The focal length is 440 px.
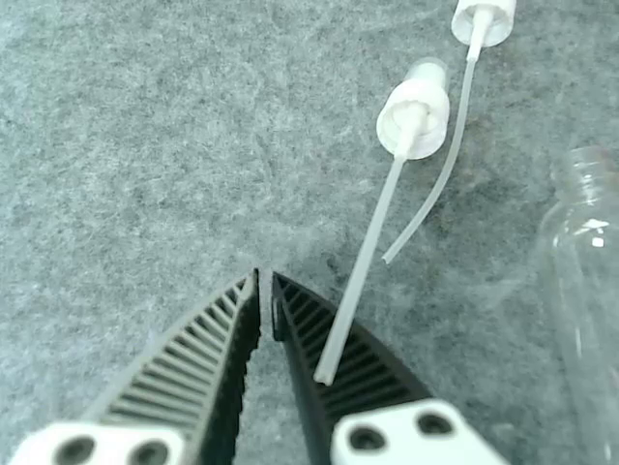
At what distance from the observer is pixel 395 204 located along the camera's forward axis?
152 millimetres

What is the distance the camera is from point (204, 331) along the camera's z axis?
0.107 metres

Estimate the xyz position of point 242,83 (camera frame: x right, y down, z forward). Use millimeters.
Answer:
(-25, -58, 165)

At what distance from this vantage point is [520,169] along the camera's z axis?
0.155m

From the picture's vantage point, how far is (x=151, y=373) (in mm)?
94

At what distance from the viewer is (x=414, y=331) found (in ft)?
0.464

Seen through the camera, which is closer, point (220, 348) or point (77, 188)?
point (220, 348)

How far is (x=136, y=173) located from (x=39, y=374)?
0.239ft

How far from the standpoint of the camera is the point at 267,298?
14.5cm

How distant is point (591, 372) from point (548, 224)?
0.049 meters

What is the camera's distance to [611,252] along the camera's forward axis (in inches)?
5.69

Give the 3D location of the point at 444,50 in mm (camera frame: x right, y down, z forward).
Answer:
(52, -71, 168)

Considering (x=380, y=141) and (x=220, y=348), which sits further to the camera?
(x=380, y=141)

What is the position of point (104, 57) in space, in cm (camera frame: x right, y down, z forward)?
(-7.8, -6.9, 16.8)

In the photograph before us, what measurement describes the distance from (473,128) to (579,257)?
5.7 cm

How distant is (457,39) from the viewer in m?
0.169

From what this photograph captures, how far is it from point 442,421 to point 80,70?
0.172 meters

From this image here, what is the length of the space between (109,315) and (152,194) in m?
0.043

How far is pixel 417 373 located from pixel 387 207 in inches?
2.13

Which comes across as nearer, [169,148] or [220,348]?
[220,348]

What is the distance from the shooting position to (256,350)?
0.460 ft
